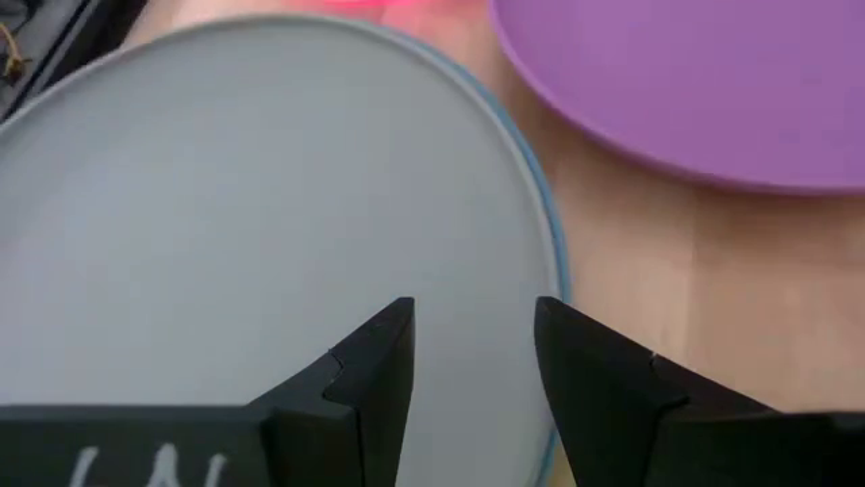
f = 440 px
Is the direct distance between the large grey plate at pixel 268,176 and the gripper's fingertips over 200 millimeters? Answer: No.
The direction from the purple plate at pixel 717,85 to the large grey plate at pixel 268,176 in the image: down or up? Answer: Down.
Direction check: does moving the purple plate at pixel 717,85 to the large grey plate at pixel 268,176 mean going left or right in the image? Answer: Left.
